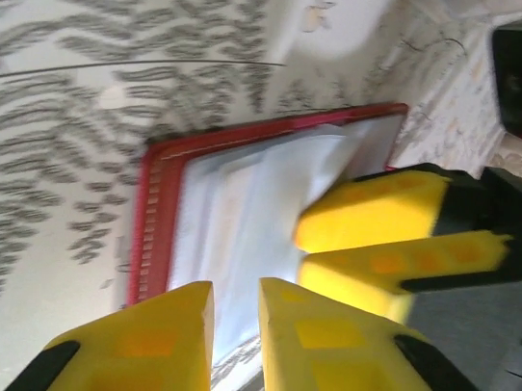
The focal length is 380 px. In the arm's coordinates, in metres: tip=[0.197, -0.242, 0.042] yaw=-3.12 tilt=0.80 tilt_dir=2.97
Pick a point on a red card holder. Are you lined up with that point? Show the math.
Red card holder: at (165, 159)
Where the gripper would land if lowered vertically: (182, 252)
Error right in the picture: about 0.002 m
Error up in the picture: about 0.029 m
Picture right, in the arm's axes = (cos(yaw), sin(yaw)) = (cos(-3.12), sin(-3.12)) = (-1.000, -0.022)
Picture up, in the arm's axes = (-sin(yaw), cos(yaw)) = (0.022, -1.000)
Move = error right * picture right + error up * picture up = 0.002 * (-1.000, -0.022) + 0.029 * (0.022, -1.000) = (-0.001, -0.029) m
Goal = tip + move = (0.197, -0.242) + (-0.001, -0.029) = (0.196, -0.271) m
Distance to move = sqrt((-0.001)^2 + (-0.029)^2) = 0.029 m
Lined up (within 0.02 m)? 0.029 >= 0.02, so no
